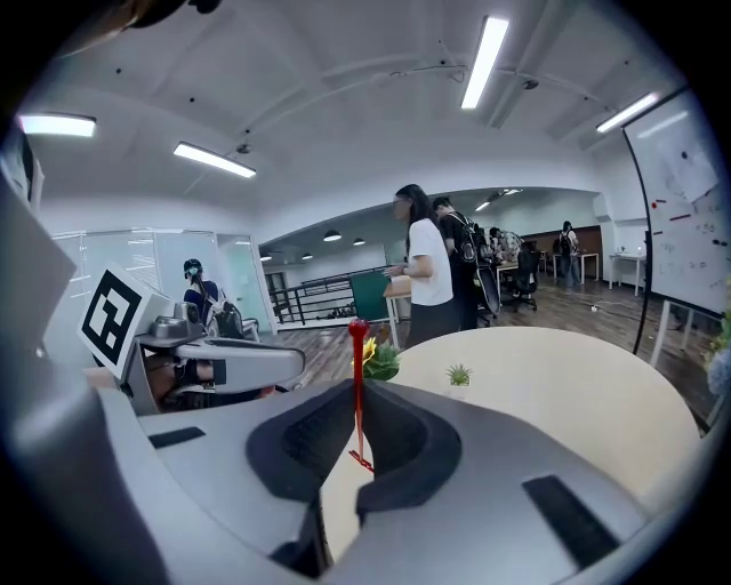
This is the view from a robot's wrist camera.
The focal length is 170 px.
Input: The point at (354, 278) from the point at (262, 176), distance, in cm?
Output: 297.3 centimetres
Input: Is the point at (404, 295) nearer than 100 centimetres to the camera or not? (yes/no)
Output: no
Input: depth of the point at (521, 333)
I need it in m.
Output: 0.560 metres
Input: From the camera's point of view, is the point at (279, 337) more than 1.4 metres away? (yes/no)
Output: yes
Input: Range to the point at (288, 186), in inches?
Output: 113.8 inches
